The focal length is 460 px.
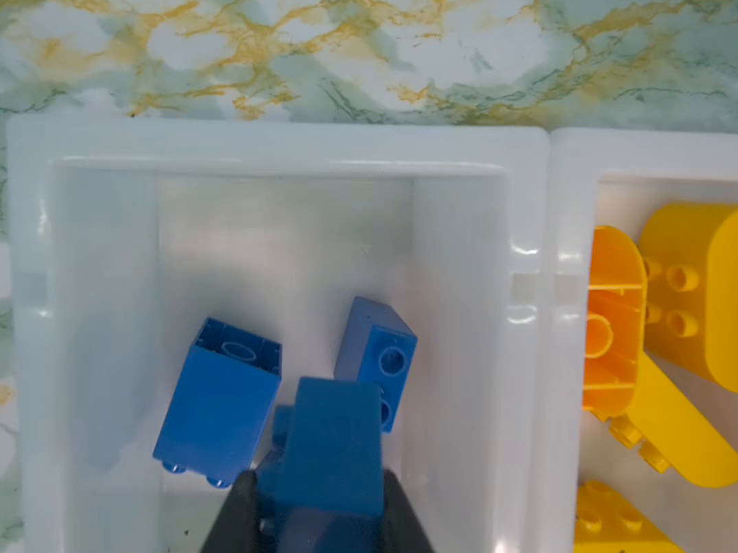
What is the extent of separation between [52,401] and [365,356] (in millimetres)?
91

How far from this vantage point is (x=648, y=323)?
0.667 ft

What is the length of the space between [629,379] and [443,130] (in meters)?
0.11

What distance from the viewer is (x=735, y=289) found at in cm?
17.9

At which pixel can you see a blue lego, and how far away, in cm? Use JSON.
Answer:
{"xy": [329, 454], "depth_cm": 9.3}

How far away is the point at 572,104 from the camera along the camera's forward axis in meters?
0.19

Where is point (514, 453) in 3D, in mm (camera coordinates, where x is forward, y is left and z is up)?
(121, -34, -40)

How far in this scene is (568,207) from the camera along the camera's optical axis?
0.11 m

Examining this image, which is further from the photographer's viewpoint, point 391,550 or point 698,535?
point 698,535

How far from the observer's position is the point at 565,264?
0.11 metres

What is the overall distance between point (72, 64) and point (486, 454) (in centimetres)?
18.3

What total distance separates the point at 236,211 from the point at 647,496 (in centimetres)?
21.2

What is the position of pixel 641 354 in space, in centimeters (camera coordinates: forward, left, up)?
(16.3, -8.6, -2.3)

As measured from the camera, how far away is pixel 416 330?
0.19 metres

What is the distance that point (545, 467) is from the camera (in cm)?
12.2

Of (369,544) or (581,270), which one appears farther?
(581,270)

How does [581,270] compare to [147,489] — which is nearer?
[581,270]

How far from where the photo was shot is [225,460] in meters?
0.15
